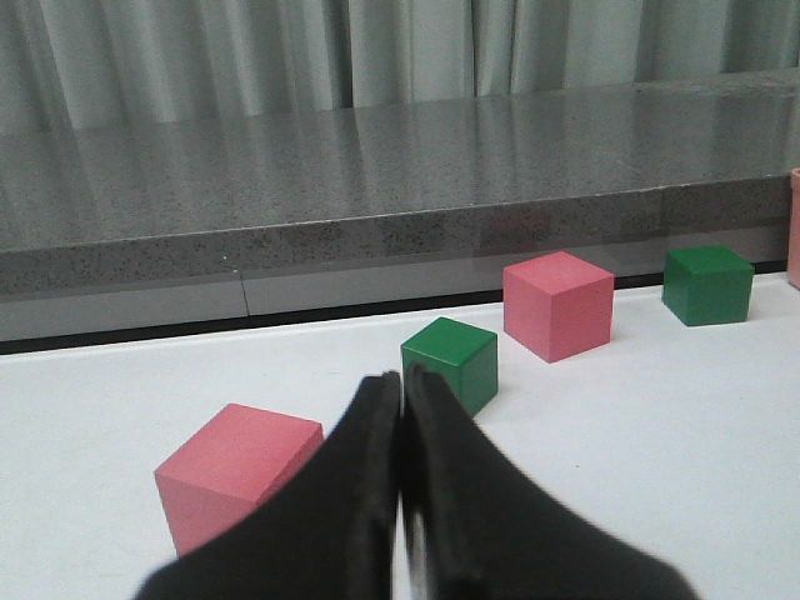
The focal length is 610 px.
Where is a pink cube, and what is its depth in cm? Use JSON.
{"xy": [238, 474], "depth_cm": 29.8}
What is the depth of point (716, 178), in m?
0.542
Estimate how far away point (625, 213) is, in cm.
53.8
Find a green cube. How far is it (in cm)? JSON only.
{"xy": [450, 359], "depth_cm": 39.8}
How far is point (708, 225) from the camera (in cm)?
55.0
